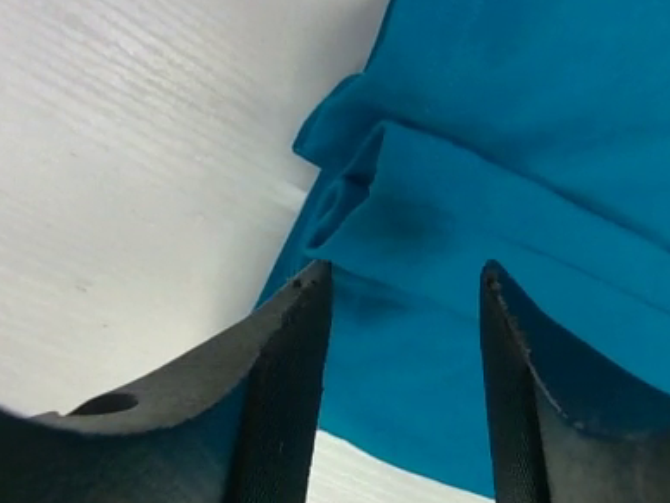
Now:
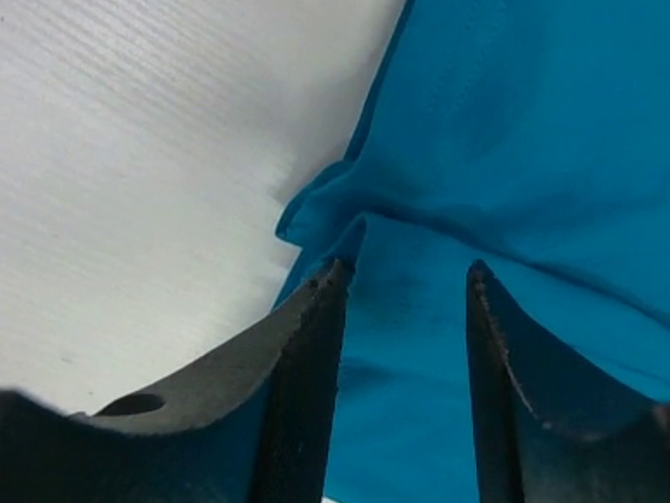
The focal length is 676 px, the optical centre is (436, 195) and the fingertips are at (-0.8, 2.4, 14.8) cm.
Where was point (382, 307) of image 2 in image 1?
[399, 229]
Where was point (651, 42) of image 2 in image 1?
out of view
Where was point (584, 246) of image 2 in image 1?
[603, 172]
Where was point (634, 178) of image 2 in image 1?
[652, 101]
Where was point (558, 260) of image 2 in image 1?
[578, 186]
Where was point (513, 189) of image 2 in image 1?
[531, 106]
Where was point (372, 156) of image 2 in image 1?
[389, 64]
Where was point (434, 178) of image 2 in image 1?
[450, 91]
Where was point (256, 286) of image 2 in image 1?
[272, 218]
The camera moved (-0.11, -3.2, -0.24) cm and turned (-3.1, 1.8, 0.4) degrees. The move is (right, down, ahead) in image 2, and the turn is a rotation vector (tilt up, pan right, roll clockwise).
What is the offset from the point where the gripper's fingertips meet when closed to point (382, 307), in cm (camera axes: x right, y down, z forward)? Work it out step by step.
Match in image 1: (399, 229)
Lens distortion: small
Corrected for the turn = (399, 229) rotated by (3.1, -1.8, -0.4) degrees = (378, 193)
Parallax in y = 193 - 307 = -114 px
Pixels from centre = 193 - 195 = -2 px
Depth = (focal length * move down - pixels from centre * move ahead) / parallax = (676 * (-3.2) - (-2) * (-0.24)) / (-114) = (-2163.2 - 0.48) / (-114) = -2163.68 / (-114) = 19.0 cm
Right of the camera = (x - centre x) * depth / focal length = (382 - 436) * 19.0 / 676 = -1.5 cm
Down from the camera = (y - centre y) * depth / focal length = (307 - 195) * 19.0 / 676 = 3.1 cm
From the fingertips = (right, down, depth) - fingertips = (-1.5, 3.1, 19.0) - (-0.8, 2.4, 14.8) = (-0.7, 0.7, 4.2) cm
Would closing now pinch that exact spot? no
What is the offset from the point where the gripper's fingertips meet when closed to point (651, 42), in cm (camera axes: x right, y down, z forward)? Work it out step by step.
Match in image 1: out of view, so can't triangulate
Depth by eye ~ 17.5 cm
Right of the camera = (x - centre x) * depth / focal length = (651 - 436) * 17.5 / 676 = 5.6 cm
Down from the camera = (y - centre y) * depth / focal length = (42 - 195) * 17.5 / 676 = -4.0 cm
From the fingertips = (right, down, depth) - fingertips = (5.6, -4.0, 17.5) - (-0.8, 2.4, 14.8) = (6.4, -6.4, 2.7) cm
Would closing now pinch that exact spot? no
